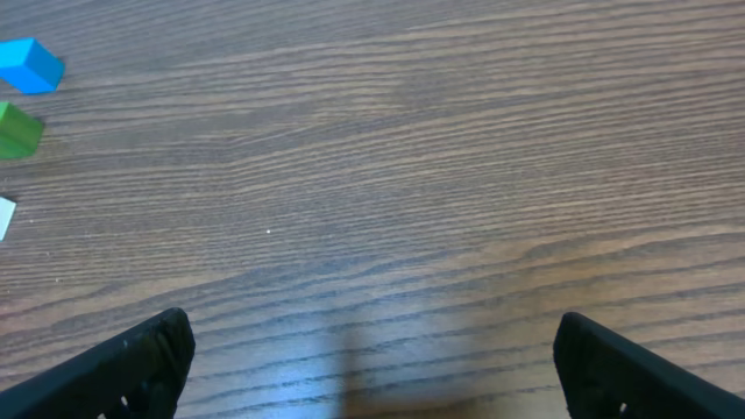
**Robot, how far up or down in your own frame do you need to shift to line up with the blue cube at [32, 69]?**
3.6 cm up

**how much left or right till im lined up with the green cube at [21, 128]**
23.9 cm to the left

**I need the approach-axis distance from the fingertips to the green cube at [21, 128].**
roughly 17.5 cm

